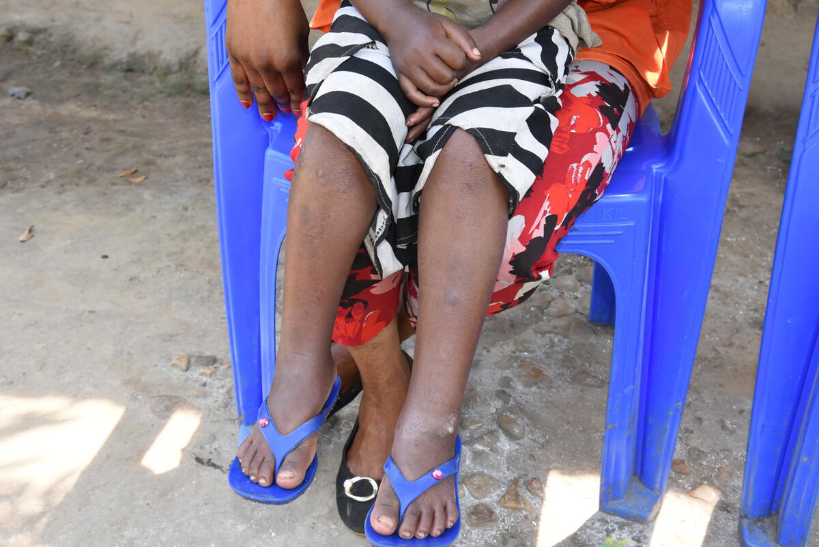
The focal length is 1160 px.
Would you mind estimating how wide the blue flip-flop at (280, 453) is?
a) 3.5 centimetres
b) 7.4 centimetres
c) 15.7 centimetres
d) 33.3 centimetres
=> b
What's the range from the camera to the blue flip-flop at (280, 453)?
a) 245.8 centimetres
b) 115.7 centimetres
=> b
